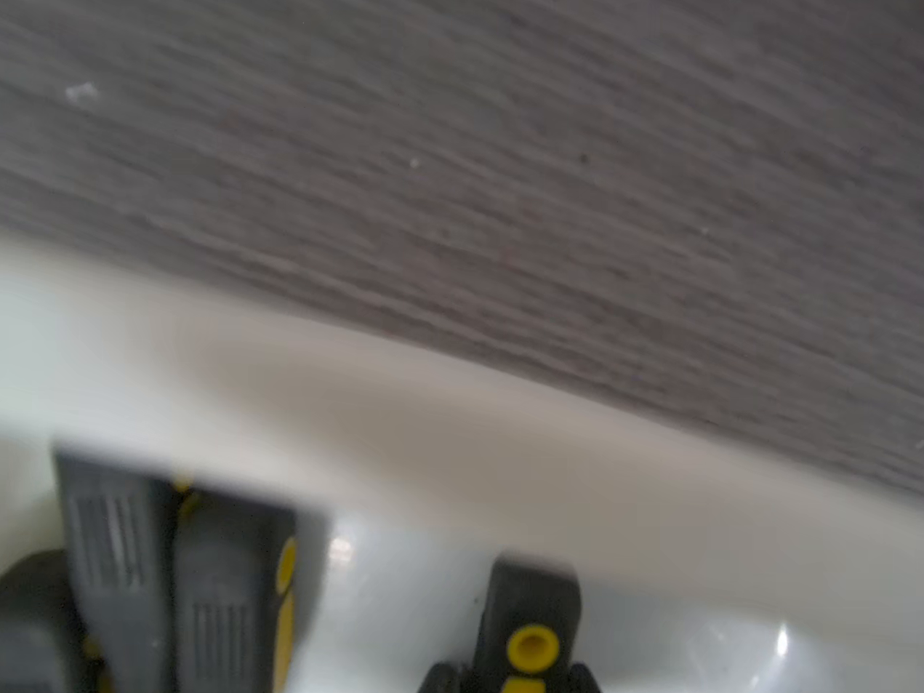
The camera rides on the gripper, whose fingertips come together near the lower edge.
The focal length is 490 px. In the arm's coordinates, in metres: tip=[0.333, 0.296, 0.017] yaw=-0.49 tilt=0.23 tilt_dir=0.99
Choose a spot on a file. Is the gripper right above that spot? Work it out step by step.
File: pixel (530, 610)
Spot straight below the gripper: (521, 686)
Gap right in the image ≈ 0.002 m
Gap up in the image ≈ 0.022 m
Image right, in the arm's axes = (cos(yaw), sin(yaw)) = (cos(-0.49), sin(-0.49)) = (0.882, -0.471)
Image up, in the arm's axes = (-sin(yaw), cos(yaw)) = (0.471, 0.882)
Move = gap right * image right + gap up * image up = 0.002 * (0.882, -0.471) + 0.022 * (0.471, 0.882) = (0.012, 0.018) m
New position = tip + move = (0.333, 0.296) + (0.012, 0.018) = (0.345, 0.314) m
Distance to move = sqrt(0.012^2 + 0.018^2) = 0.022 m
Lined up (within 0.02 m)? 0.022 >= 0.02, so no
